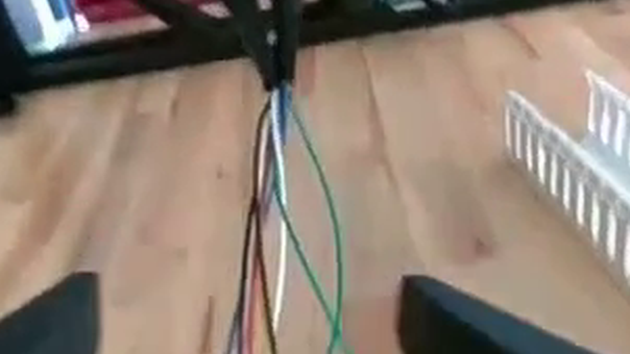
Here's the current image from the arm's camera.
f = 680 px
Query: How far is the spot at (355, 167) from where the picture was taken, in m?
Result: 0.467
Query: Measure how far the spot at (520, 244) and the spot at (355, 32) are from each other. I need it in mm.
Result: 340
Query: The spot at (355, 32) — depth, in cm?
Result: 66.6
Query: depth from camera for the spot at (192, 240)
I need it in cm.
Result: 41.6
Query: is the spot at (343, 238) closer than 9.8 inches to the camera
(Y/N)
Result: N
